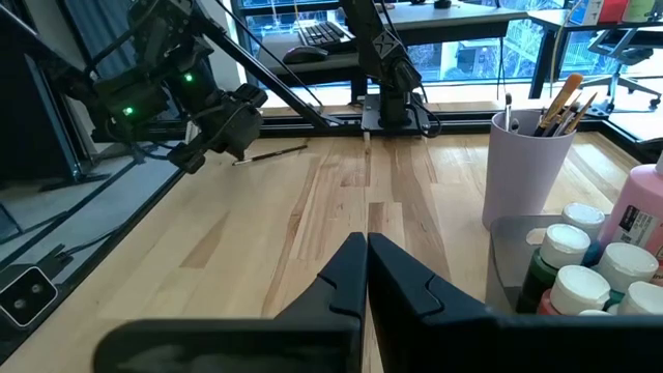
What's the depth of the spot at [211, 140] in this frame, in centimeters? 48.8 cm
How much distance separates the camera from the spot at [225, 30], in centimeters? 58.2 cm
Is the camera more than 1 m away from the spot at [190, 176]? no
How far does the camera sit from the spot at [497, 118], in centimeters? 35.8 cm
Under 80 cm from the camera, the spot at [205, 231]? yes
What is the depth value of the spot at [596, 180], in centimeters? 46.9 cm
